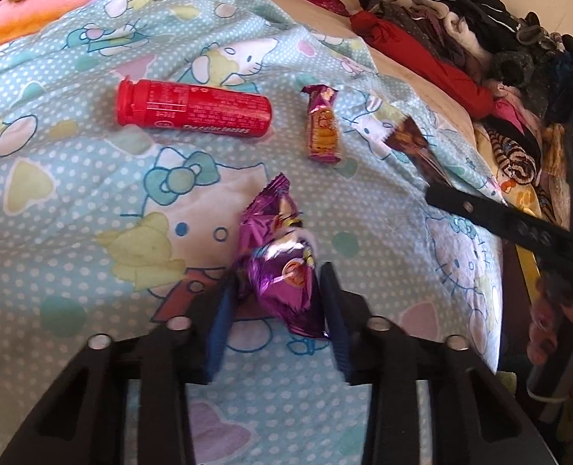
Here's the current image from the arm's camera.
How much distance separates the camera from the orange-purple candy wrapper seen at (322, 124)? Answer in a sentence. The orange-purple candy wrapper seen at (322, 124) sits about 192 millimetres away.
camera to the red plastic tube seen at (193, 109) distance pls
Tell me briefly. Depth: 130 millimetres.
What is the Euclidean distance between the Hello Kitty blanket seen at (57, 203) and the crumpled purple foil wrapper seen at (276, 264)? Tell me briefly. approx 104 millimetres
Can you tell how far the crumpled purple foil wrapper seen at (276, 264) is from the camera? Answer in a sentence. The crumpled purple foil wrapper seen at (276, 264) sits about 101 millimetres away.
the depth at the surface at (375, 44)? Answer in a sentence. The depth is 598 millimetres.
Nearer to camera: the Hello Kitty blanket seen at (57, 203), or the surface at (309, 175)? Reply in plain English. The Hello Kitty blanket seen at (57, 203), by the look of it.
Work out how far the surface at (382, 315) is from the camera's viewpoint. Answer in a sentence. It's about 133 millimetres away.
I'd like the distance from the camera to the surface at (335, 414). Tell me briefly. Looks like 95 millimetres.
